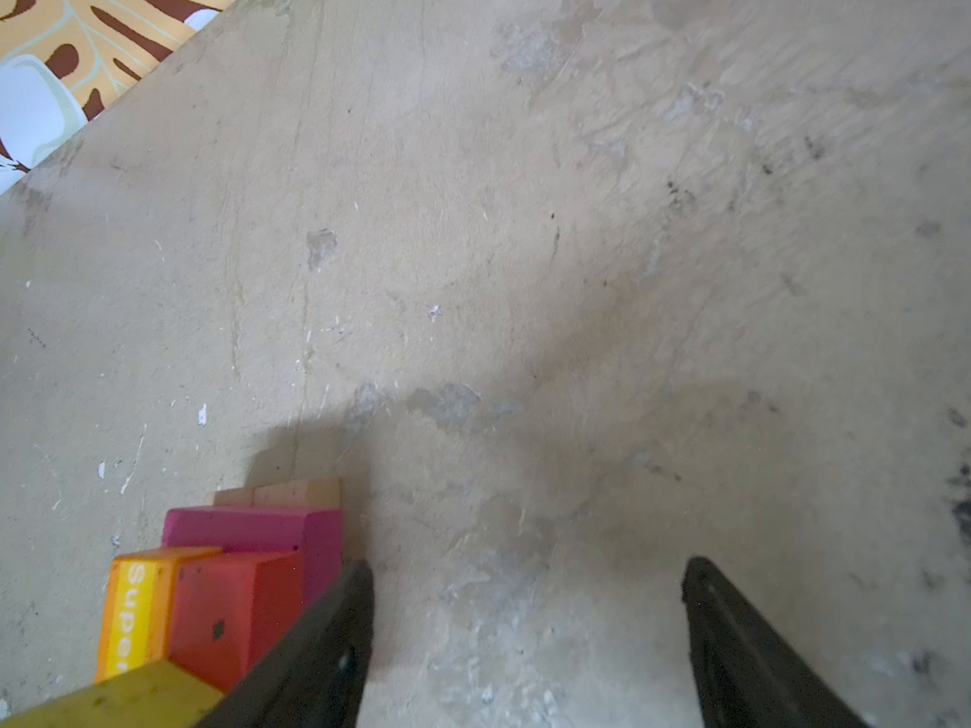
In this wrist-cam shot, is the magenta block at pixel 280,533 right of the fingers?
No
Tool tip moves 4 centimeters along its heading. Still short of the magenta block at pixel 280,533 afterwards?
No
